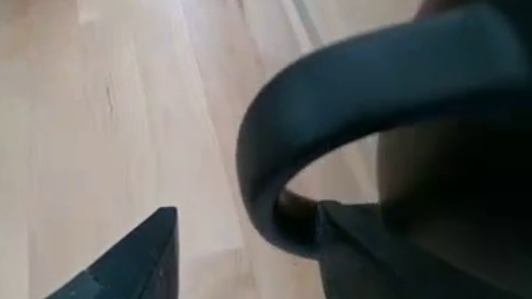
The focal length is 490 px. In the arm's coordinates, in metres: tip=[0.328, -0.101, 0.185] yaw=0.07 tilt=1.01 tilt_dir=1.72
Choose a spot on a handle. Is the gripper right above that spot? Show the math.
Handle: at (440, 67)
Where the gripper would land: (242, 234)
Offset right in the image ≈ 0.030 m
Offset up in the image ≈ 0.003 m
Image right, in the arm's axes = (cos(yaw), sin(yaw)) = (cos(0.07), sin(0.07)) = (0.998, 0.070)
Image up, in the arm's axes = (-sin(yaw), cos(yaw)) = (-0.070, 0.998)
Move = offset right * image right + offset up * image up = 0.030 * (0.998, 0.070) + 0.003 * (-0.070, 0.998) = (0.030, 0.005) m
New position = tip + move = (0.328, -0.101) + (0.030, 0.005) = (0.358, -0.096) m
Length of the move = sqrt(0.030^2 + 0.005^2) = 0.030 m
Lined up (within 0.02 m)? 0.030 >= 0.02, so no
